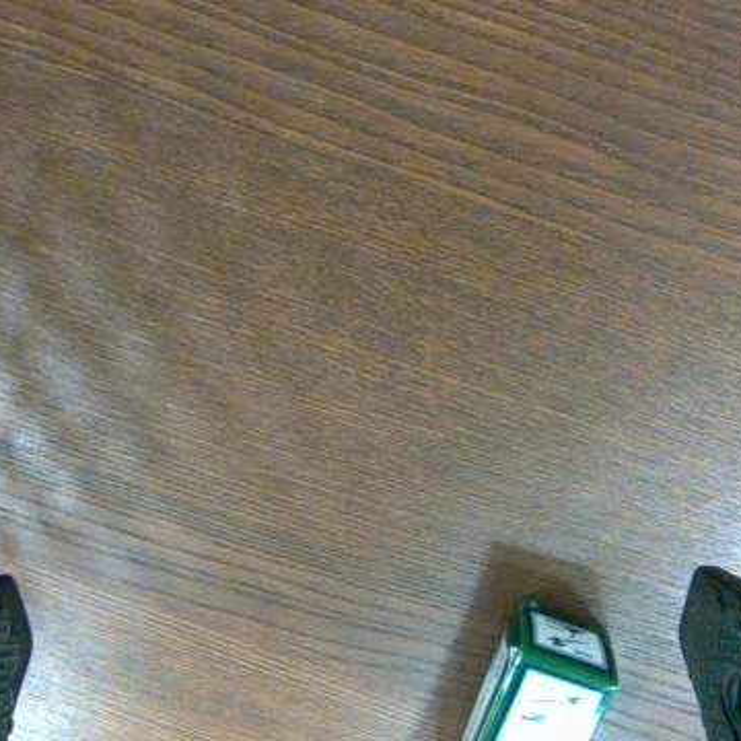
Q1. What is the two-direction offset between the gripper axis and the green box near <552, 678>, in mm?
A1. You'd move 60 millimetres right and 102 millimetres down.

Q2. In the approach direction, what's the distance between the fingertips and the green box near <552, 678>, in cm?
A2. About 7.1 centimetres along the axis.

